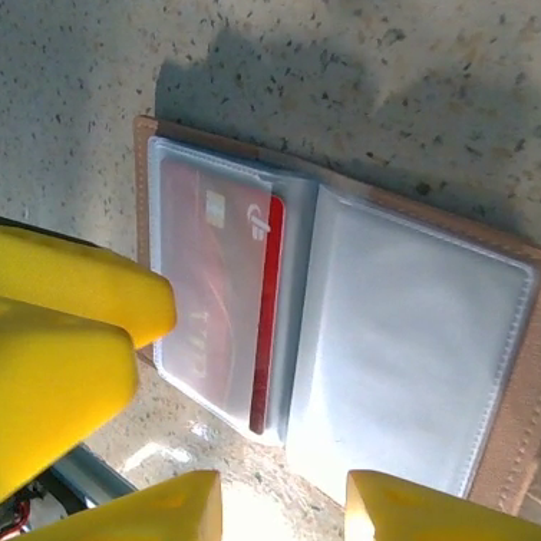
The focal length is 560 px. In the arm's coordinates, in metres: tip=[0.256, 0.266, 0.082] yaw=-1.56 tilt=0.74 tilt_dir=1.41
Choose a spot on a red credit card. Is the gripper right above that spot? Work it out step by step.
Red credit card: pixel (223, 300)
Going straight down, the gripper lands at: (452, 366)
Offset right in the picture ≈ -0.077 m
Offset up in the picture ≈ -0.001 m
Picture right, in the arm's axes = (cos(yaw), sin(yaw)) = (cos(-1.56), sin(-1.56)) = (0.011, -1.000)
Picture up, in the arm's axes = (-sin(yaw), cos(yaw)) = (1.000, 0.011)
Move = offset right × picture right + offset up × picture up = -0.077 × (0.011, -1.000) + (-0.001) × (1.000, 0.011) = (-0.002, 0.077) m
Target = tip + move = (0.256, 0.266) + (-0.002, 0.077) = (0.254, 0.343) m
Distance to move = √((-0.002)² + 0.077²) = 0.077 m
Lined up (within 0.02 m)? 0.077 ≥ 0.02, so no
